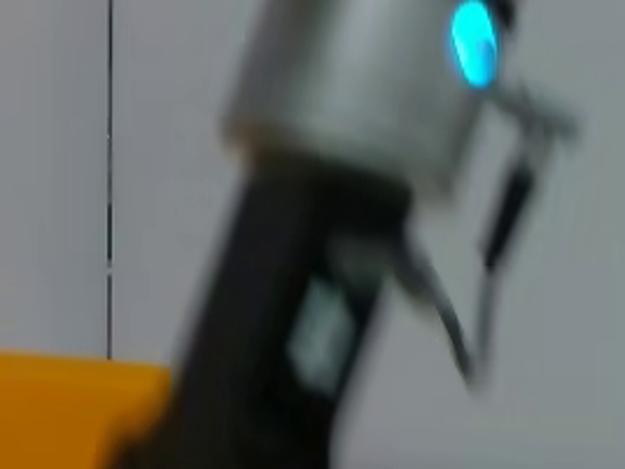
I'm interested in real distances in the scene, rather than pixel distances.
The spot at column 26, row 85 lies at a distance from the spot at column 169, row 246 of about 145 mm.
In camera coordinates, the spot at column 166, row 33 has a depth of 904 mm.
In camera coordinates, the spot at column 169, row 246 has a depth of 913 mm.
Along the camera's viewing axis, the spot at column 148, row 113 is 911 mm out.
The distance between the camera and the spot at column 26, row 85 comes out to 833 mm.
